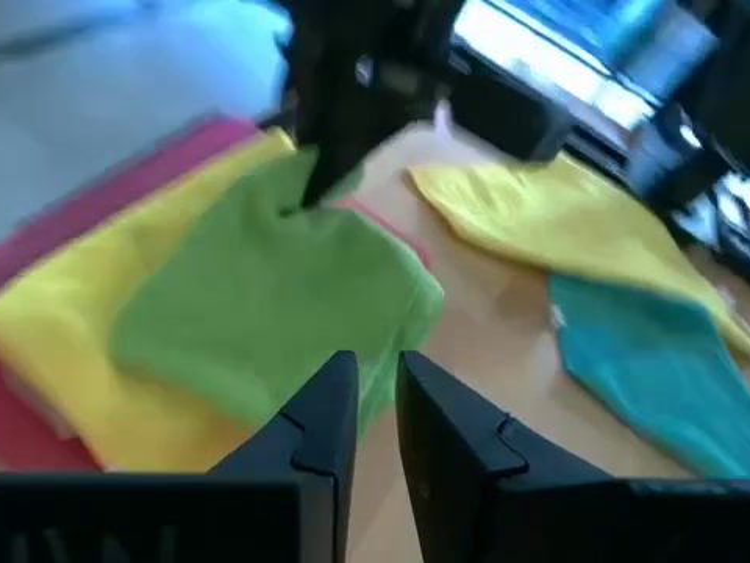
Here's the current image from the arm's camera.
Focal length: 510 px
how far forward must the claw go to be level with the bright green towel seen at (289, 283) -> Still 166 mm.
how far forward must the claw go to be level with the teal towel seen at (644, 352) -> Still 304 mm.
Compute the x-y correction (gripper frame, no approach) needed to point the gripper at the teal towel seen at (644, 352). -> Move 264 mm to the right and 152 mm down.
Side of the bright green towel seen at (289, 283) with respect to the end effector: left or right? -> Easy: left.
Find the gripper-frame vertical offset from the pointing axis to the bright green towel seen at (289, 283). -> Shift 38 mm down.
